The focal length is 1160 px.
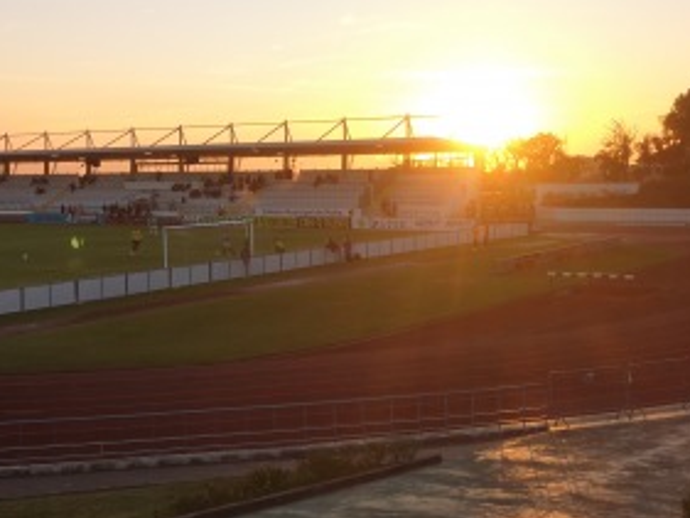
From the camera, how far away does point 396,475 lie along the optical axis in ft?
63.7

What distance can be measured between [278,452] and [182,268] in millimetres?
27695

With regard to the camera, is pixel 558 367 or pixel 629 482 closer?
pixel 629 482

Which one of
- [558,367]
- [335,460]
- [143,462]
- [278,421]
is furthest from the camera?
[558,367]

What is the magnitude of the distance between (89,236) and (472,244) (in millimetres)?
25083

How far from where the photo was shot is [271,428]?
2717 centimetres

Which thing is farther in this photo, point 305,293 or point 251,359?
point 305,293

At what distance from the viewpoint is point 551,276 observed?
5617 centimetres

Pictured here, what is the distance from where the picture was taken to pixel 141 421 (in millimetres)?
26953

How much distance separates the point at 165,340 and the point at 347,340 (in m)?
6.05

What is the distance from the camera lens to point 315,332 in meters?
40.1

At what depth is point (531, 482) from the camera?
19.1 m

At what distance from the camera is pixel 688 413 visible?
2521cm

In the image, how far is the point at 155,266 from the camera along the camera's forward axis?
57037 millimetres

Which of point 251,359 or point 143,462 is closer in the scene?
point 143,462

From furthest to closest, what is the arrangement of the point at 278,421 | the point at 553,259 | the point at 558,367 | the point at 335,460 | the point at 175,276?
the point at 553,259
the point at 175,276
the point at 558,367
the point at 278,421
the point at 335,460

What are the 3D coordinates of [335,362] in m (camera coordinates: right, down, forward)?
(-0.32, 3.12, 35.37)

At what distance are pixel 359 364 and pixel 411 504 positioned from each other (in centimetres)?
1777

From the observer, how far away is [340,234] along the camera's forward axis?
79071 millimetres

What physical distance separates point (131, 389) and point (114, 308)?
45.0ft

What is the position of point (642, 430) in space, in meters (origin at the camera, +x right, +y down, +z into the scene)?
(5.80, 3.35, 23.27)

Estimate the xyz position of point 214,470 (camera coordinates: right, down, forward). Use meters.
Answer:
(-2.53, 4.07, 22.53)

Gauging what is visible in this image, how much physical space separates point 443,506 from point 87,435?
1129 centimetres
